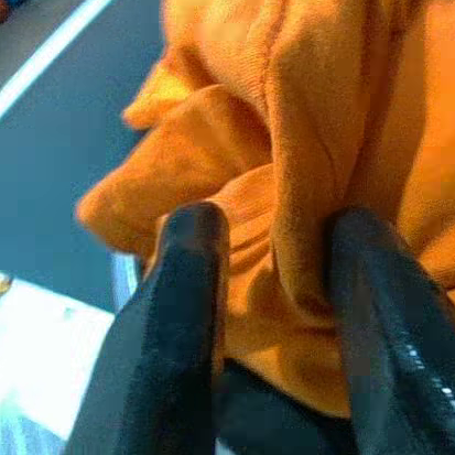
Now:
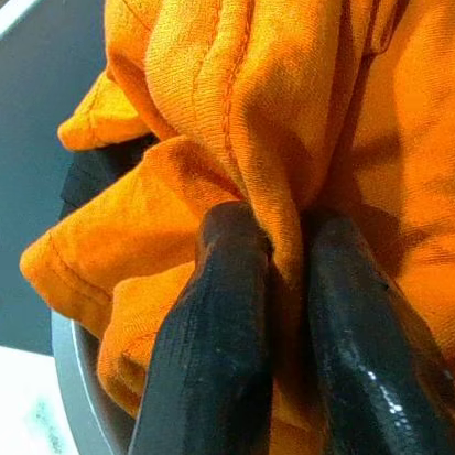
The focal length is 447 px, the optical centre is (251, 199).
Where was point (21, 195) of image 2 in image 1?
[87, 171]
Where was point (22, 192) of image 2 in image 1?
[88, 168]
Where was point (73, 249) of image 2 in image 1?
[125, 194]
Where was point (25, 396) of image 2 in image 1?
[83, 374]
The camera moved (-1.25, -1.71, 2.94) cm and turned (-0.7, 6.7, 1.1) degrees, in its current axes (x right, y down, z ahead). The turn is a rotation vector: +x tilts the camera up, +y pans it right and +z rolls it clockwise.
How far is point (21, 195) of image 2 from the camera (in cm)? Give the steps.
In image 1: (87, 171)
Lens distortion: small
Without the rotation = (87, 171) rotated by (0.7, -6.7, -1.1) degrees = (24, 168)
Disparity in y = 168 - 195 = -27 px
Pixels from centre = 168 - 199 = -31 px
Depth = (focal length * move down - pixels from centre * move ahead) / disparity = (447 * (-1.71) - (-31) * 2.94) / (-27) = (-764.37 - (-91.14)) / (-27) = -673.23 / (-27) = 24.9 cm
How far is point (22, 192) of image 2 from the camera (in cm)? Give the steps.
In image 1: (88, 168)
Lens distortion: small
Without the rotation = (88, 168) rotated by (0.7, -6.7, -1.1) degrees = (25, 165)
Disparity in y = 165 - 192 = -27 px
Pixels from centre = 165 - 199 = -34 px
Depth = (focal length * move down - pixels from centre * move ahead) / disparity = (447 * (-1.71) - (-34) * 2.94) / (-27) = (-764.37 - (-99.96)) / (-27) = -664.41 / (-27) = 24.6 cm
